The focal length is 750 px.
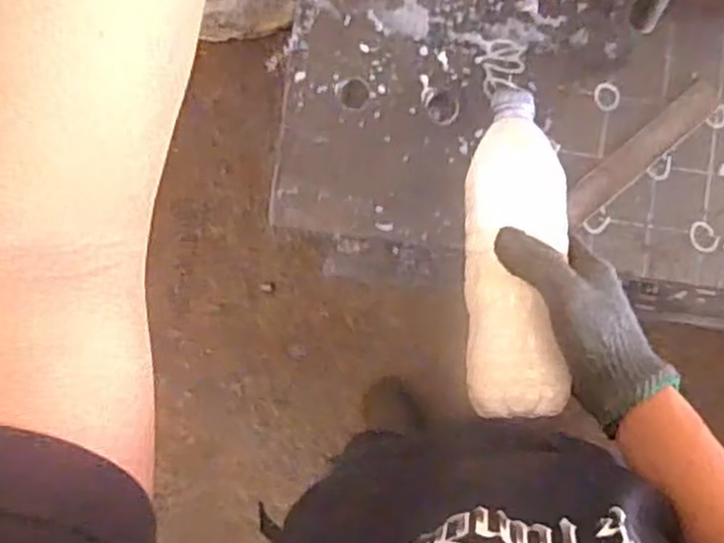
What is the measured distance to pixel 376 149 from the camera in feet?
2.193

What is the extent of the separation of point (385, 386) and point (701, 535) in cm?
101.4

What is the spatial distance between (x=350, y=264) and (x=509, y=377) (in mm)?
553

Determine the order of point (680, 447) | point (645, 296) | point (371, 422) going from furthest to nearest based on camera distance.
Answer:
point (371, 422) → point (645, 296) → point (680, 447)

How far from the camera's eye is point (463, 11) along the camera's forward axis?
681 millimetres

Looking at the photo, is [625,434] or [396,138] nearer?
[625,434]

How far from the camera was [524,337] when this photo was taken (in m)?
0.497

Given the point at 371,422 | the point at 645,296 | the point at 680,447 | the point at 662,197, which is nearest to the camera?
the point at 680,447

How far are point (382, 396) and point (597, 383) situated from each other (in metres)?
0.982

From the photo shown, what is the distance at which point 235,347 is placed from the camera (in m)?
1.442

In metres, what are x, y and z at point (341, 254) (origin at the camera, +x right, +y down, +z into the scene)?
(-0.025, -0.020, 1.033)

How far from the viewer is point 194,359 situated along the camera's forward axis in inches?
56.03

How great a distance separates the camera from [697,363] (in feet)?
4.634

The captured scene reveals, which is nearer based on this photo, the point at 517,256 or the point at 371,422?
the point at 517,256

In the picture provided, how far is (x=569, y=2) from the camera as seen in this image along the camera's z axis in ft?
2.217

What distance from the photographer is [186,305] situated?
1.424m

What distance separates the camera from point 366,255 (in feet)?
3.381

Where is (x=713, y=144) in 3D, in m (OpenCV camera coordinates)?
(0.313, -0.114, 0.653)

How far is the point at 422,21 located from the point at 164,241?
2.786 feet

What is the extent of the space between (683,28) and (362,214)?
0.331 metres

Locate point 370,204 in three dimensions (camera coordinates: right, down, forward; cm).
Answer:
(0.9, -5.6, 66.3)

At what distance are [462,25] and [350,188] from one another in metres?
0.174

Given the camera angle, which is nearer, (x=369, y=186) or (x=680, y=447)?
(x=680, y=447)
